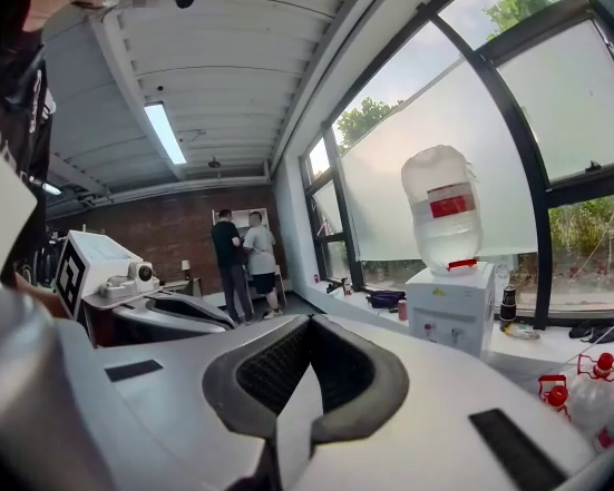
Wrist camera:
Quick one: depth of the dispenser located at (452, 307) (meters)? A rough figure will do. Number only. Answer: 0.5
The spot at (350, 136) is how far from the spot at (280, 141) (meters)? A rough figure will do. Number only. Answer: 1.3
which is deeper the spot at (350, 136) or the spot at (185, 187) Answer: spot at (185, 187)
